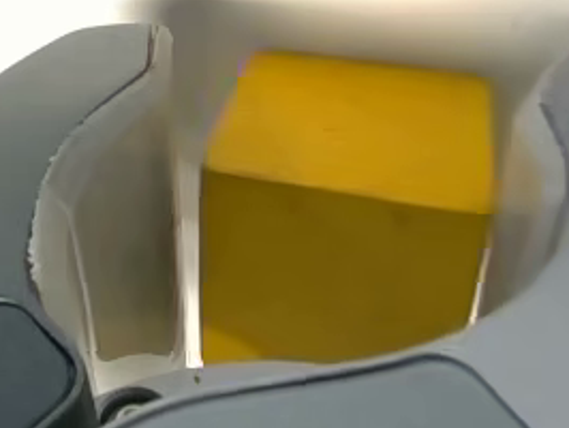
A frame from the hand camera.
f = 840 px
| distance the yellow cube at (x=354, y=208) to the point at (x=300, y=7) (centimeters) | 4.1 |
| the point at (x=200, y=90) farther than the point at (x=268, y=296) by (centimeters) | 2.8 |
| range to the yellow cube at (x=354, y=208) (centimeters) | 11.1 |
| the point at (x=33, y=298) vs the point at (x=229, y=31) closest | point at (x=33, y=298) |
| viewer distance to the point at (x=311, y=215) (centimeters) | 11.3 |
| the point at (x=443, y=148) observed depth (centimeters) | 11.8 |
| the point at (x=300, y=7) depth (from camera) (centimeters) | 13.5 |
